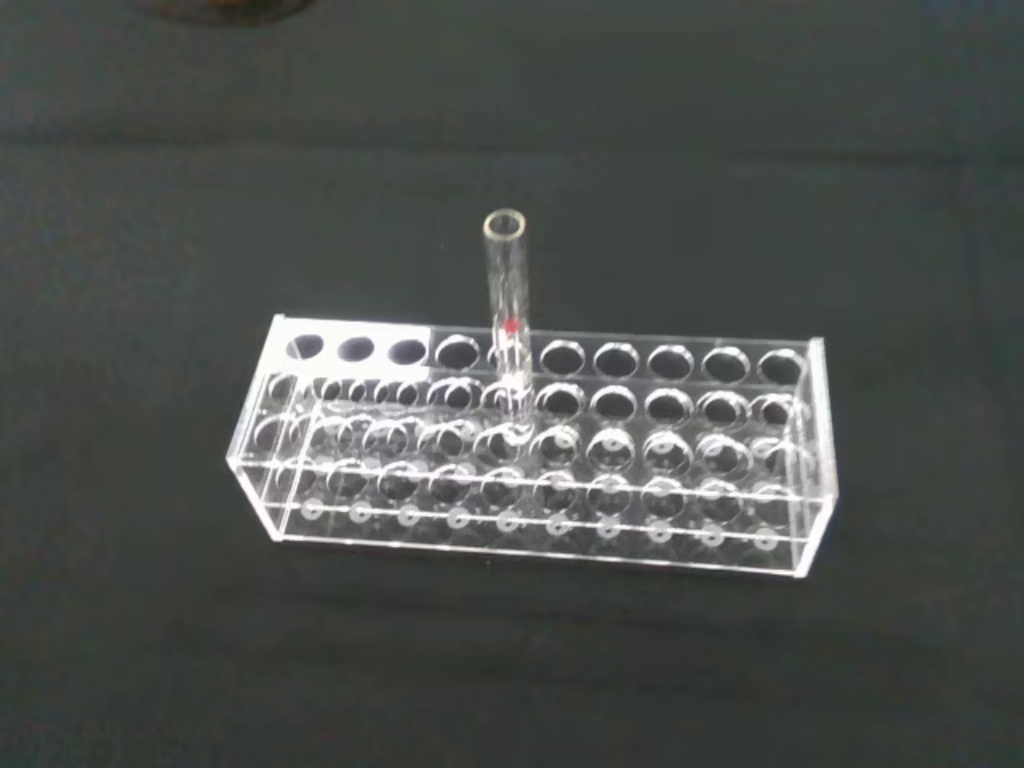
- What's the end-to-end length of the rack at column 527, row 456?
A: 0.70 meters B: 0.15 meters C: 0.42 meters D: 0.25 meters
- D: 0.25 meters
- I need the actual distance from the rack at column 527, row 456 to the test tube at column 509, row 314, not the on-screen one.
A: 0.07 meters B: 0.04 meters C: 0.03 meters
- A: 0.07 meters
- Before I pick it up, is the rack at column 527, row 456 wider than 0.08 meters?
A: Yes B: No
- A: Yes
